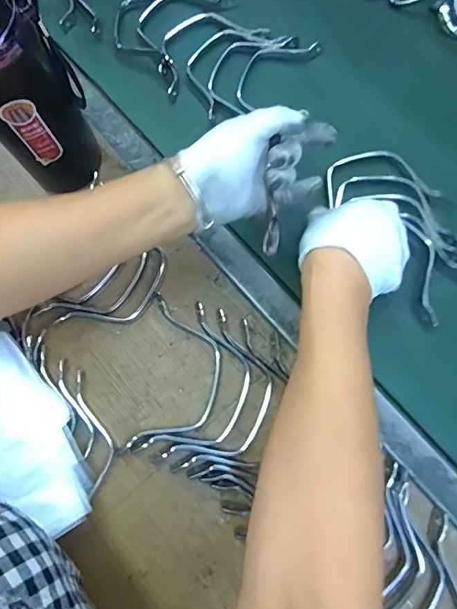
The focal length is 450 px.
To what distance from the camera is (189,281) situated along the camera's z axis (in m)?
0.445

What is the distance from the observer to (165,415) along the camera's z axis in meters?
0.421

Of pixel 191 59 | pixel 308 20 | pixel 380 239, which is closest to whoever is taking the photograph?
pixel 380 239

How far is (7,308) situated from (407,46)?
0.530 meters

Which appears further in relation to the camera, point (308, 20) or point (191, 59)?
point (308, 20)

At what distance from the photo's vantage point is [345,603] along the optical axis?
0.248 meters

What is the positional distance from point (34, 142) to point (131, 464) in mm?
294

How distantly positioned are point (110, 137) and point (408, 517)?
0.460 metres

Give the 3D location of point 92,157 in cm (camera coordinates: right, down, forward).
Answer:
(-15.0, -16.2, 47.2)

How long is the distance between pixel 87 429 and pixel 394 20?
1.905 ft

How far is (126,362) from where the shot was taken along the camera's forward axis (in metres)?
0.428

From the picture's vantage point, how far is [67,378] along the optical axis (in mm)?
416

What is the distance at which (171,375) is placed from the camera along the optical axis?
0.430m

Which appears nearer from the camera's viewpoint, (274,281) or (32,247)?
(32,247)

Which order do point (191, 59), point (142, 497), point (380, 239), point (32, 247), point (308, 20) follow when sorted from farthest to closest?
point (308, 20) → point (191, 59) → point (142, 497) → point (380, 239) → point (32, 247)

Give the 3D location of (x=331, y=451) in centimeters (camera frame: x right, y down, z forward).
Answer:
(6.2, 8.8, 28.6)

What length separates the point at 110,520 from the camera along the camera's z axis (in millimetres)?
401

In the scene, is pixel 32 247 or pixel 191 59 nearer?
pixel 32 247

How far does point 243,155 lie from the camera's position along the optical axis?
1.082 ft

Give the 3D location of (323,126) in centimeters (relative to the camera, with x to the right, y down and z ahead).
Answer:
(7.9, -14.8, 36.3)

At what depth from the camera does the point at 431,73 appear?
51.4cm

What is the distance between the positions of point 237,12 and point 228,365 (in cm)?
43.5

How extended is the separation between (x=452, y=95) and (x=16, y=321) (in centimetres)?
53.5
